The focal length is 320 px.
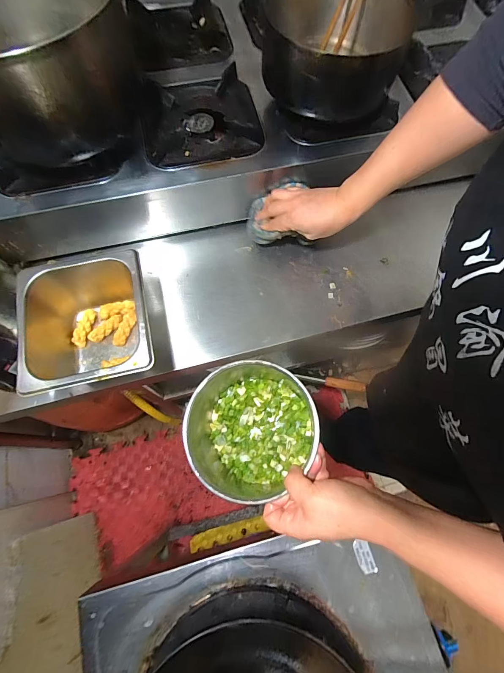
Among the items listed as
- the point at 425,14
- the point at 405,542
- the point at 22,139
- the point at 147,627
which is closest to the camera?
the point at 405,542

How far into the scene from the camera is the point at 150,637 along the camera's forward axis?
0.488m

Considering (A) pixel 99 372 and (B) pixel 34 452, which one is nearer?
(A) pixel 99 372

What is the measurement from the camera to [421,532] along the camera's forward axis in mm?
282

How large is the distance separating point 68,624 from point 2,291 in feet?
3.133

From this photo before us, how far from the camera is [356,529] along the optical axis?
290 mm

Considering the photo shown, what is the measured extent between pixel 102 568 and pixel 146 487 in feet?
0.820

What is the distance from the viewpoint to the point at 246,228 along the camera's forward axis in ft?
1.896

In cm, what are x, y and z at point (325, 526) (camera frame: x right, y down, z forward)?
(6.7, 17.4, 29.6)

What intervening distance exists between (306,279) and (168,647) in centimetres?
59.0

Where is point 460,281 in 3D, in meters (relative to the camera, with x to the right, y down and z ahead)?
(0.150, -0.039, 0.232)

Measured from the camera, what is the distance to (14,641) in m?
0.739

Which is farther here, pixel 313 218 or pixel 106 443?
pixel 106 443

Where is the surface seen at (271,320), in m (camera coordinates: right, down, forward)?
(0.032, -0.026, 0.526)

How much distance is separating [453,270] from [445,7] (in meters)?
0.714

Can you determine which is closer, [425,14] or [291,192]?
[291,192]

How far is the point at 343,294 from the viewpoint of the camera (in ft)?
1.766

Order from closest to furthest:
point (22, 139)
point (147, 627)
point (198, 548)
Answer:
point (22, 139) → point (147, 627) → point (198, 548)

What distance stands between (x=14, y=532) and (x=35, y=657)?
291mm

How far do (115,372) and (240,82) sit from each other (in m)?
0.520

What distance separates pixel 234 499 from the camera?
348mm

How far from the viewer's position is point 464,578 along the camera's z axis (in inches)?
10.38

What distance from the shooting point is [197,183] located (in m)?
0.480
